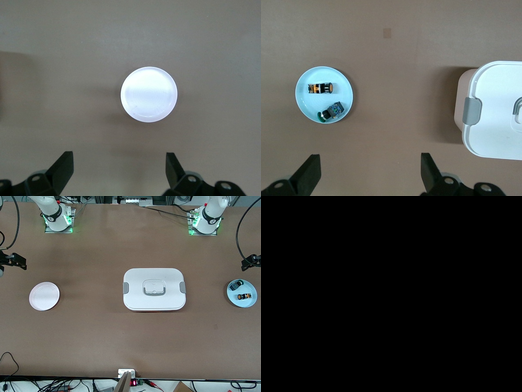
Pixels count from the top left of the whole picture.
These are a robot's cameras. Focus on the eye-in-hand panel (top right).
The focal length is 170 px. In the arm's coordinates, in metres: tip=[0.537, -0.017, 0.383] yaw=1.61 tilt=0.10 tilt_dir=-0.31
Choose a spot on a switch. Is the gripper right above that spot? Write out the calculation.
Switch: at (320, 87)
Where the gripper would land: (383, 88)
Offset right in the picture: about -0.190 m
Offset up in the picture: about 0.011 m
Picture right, in the arm's axes = (cos(yaw), sin(yaw)) = (cos(1.61), sin(1.61)) = (-0.039, 0.999)
Picture up, in the arm's axes = (-sin(yaw), cos(yaw)) = (-0.999, -0.039)
Move = offset right * picture right + offset up * picture up = -0.190 * (-0.039, 0.999) + 0.011 * (-0.999, -0.039) = (-0.004, -0.190) m
New position = tip + move = (0.537, -0.017) + (-0.004, -0.190) = (0.533, -0.207) m
Length of the move = sqrt((-0.004)^2 + (-0.190)^2) = 0.190 m
Lined up (within 0.02 m)? 0.190 >= 0.02, so no
